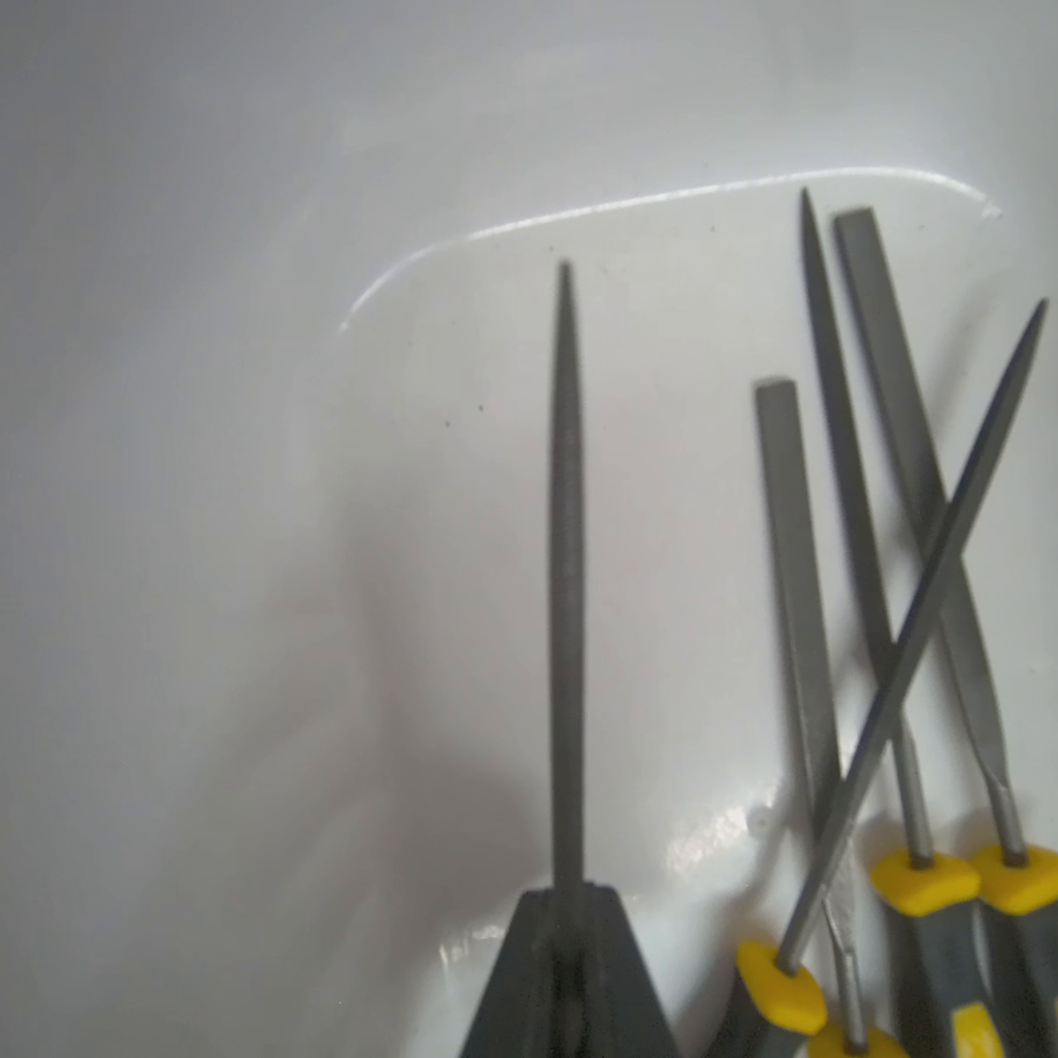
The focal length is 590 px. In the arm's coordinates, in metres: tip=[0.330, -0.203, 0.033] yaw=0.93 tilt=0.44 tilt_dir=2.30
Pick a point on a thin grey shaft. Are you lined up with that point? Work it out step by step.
Thin grey shaft: at (997, 424)
Where the gripper would land: (523, 887)
Offset right in the picture ≈ 0.093 m
Offset up in the picture ≈ 0.072 m
Picture right, in the arm's axes = (cos(yaw), sin(yaw)) = (cos(0.93), sin(0.93)) = (0.598, 0.802)
Picture up, in the arm's axes = (-sin(yaw), cos(yaw)) = (-0.802, 0.598)
Move = offset right × picture right + offset up × picture up = 0.093 × (0.598, 0.802) + 0.072 × (-0.802, 0.598) = (-0.002, 0.118) m
Goal = tip + move = (0.330, -0.203) + (-0.002, 0.118) = (0.328, -0.085) m
Distance to move = √((-0.002)² + 0.118²) = 0.118 m
Lined up (within 0.02 m)? 0.118 ≥ 0.02, so no
